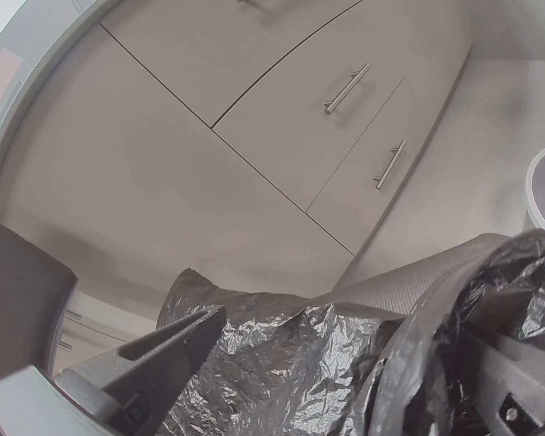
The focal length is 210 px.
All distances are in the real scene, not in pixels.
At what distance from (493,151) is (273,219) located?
72.5 cm

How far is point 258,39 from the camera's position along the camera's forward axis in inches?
10.22

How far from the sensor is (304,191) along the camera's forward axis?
38.6 centimetres

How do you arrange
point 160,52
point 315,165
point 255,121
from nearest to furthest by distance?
point 160,52, point 255,121, point 315,165

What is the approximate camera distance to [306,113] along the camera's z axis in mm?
335

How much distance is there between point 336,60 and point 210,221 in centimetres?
36.2

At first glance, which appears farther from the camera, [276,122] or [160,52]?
[276,122]

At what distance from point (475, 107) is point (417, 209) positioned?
0.547 metres

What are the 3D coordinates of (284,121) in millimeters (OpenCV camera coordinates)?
(15, -156, 324)

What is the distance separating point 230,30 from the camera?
0.785 feet

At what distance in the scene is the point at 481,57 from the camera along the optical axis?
56.0cm

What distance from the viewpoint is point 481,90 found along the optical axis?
0.525 meters

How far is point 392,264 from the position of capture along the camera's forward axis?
542 mm

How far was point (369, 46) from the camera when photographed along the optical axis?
33.7 cm

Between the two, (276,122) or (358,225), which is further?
(358,225)

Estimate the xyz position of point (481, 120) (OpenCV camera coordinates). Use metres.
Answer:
(0.754, -0.366, 0.489)

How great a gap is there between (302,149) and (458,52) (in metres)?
0.883

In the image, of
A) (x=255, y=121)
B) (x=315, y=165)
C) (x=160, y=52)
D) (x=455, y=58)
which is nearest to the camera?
(x=160, y=52)

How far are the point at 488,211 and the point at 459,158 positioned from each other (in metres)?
0.230

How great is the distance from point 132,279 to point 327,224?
37.0cm

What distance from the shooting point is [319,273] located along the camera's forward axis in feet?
1.564

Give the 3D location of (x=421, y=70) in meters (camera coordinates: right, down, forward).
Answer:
(0.412, -0.434, 0.427)
